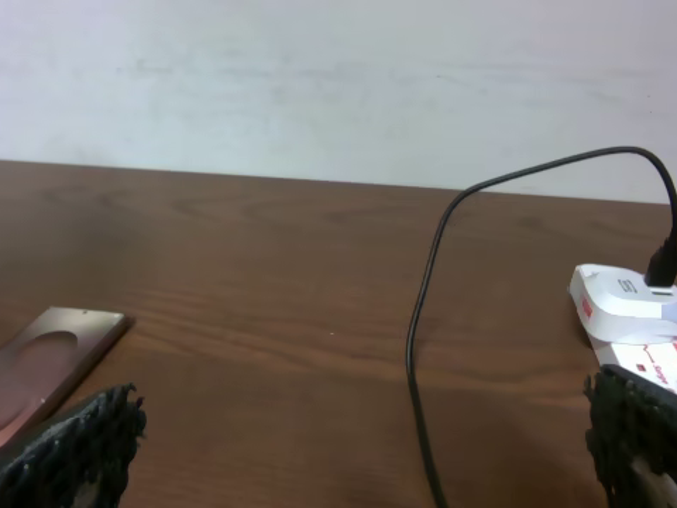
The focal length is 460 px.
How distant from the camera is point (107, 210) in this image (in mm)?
568

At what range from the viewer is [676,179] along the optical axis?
547 millimetres

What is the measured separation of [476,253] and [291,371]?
238 mm

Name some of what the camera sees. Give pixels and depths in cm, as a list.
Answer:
- charger (628, 302): 30.1 cm
- socket (648, 332): 30.2 cm
- phone (20, 369): 32.9 cm

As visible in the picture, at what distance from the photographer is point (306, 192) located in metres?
0.60

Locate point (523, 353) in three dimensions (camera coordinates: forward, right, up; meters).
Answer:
(0.342, 0.140, -0.075)

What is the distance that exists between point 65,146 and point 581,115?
71.7 centimetres

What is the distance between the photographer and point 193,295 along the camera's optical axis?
415 millimetres

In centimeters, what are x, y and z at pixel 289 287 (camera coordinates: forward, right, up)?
(42.3, -4.5, -3.0)

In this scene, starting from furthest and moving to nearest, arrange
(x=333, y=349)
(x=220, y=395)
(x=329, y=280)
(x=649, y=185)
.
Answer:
(x=649, y=185), (x=329, y=280), (x=333, y=349), (x=220, y=395)

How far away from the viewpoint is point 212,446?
0.28 metres

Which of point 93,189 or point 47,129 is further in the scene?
point 47,129

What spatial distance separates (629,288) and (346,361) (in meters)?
0.21

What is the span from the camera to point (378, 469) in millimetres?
265

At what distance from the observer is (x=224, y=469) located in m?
0.27

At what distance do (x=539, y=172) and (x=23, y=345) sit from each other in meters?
0.57

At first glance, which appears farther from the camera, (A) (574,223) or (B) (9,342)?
(A) (574,223)

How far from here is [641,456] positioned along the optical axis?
0.07 m
